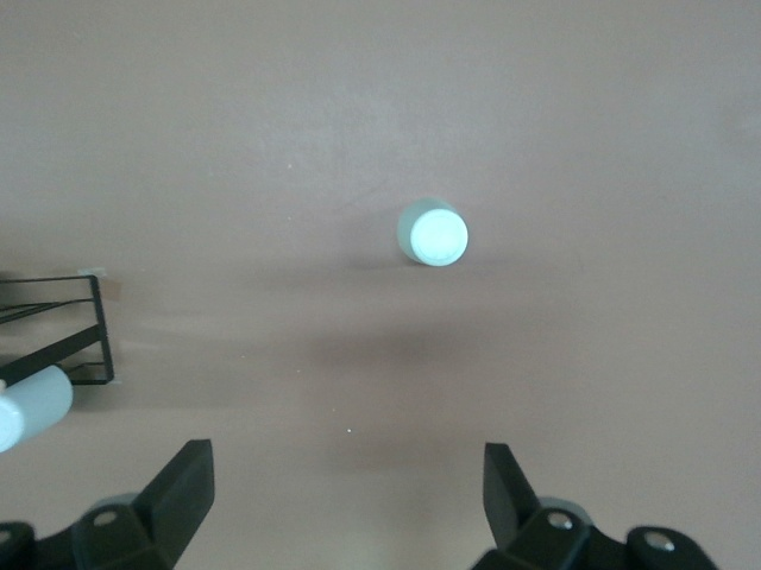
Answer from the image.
Distance the end effector must still advance to draw level with the green cup at pixel (434,233)? Use centimeters.

29.0 centimetres.

Give the vertical distance between the gripper's pointing direction and the green cup at pixel (434,233) in the hand-mounted camera view. Use centimeters.

7.8 centimetres up.

how far left-right is the green cup at pixel (434,233) relative to the hand
Use centimeters.

6.3 centimetres right.

